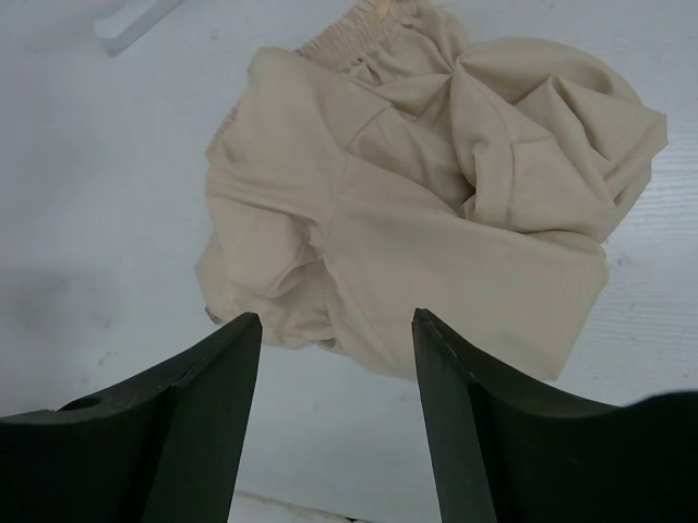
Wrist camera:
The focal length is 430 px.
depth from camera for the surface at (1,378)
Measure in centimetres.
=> 56.7 cm
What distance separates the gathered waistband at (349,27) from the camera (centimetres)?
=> 41.0 cm
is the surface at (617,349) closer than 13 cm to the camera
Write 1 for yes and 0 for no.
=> 0
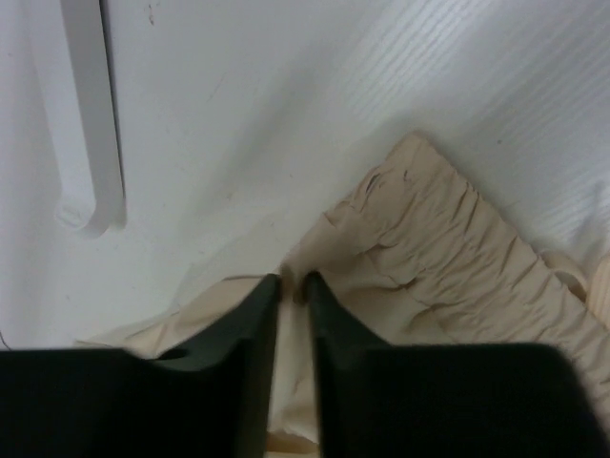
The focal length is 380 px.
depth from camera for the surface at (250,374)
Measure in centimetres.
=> 7.5 cm
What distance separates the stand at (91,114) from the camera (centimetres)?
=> 18.7 cm
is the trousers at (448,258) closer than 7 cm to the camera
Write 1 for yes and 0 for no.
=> 0
